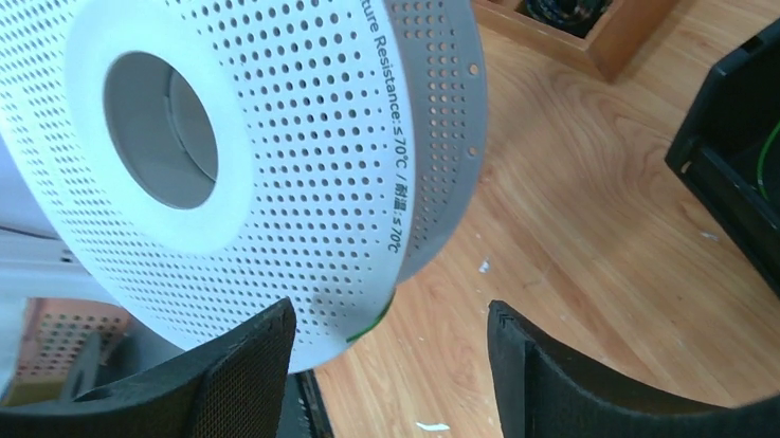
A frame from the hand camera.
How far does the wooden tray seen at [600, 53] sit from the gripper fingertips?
27.0cm.
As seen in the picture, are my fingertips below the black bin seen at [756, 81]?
Yes.
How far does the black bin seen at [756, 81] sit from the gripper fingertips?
21.6cm.
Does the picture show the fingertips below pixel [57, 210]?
Yes.
